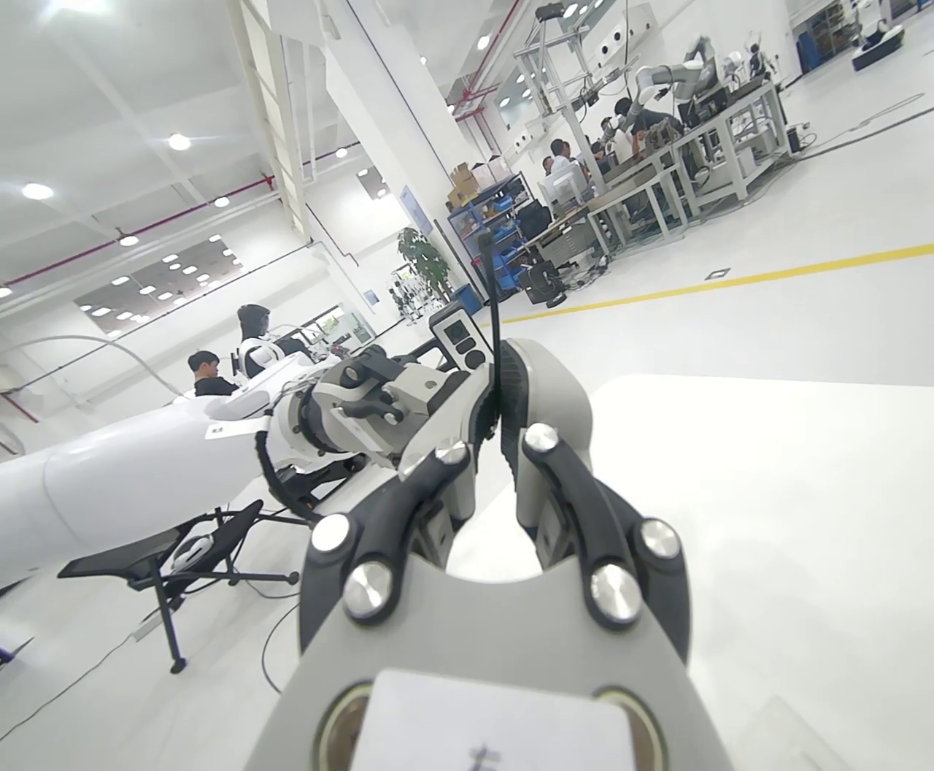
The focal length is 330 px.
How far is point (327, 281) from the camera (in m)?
5.954
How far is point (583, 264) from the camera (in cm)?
410.0
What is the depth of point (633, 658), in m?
0.050
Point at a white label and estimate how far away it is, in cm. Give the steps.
Location: (423, 721)
Opposite edges: (364, 720), (627, 720)
Span in the image = 627 − 364 = 263 px
Physical span ≈ 3.5 cm
Distance from the camera = focal length × physical span ÷ span in the image = 330 × 3.5 ÷ 263 = 4.4 cm
